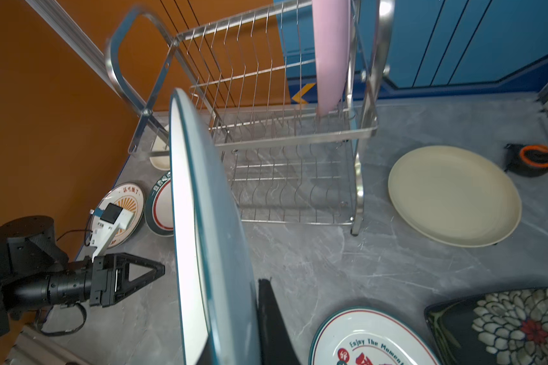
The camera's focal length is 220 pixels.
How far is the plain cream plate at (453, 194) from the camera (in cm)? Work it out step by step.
Physical size ≈ 18.7 cm
Opposite edges: (438, 241), (472, 152)
Apparent size = √((472 − 438)² + (241 − 152)²) = 95 px
Distance from the camera = focal length × physical size ÷ apparent size = 220 × 18.7 ÷ 95 = 43.3 cm
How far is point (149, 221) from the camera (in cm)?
61.0
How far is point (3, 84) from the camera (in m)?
0.537
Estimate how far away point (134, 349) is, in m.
0.483
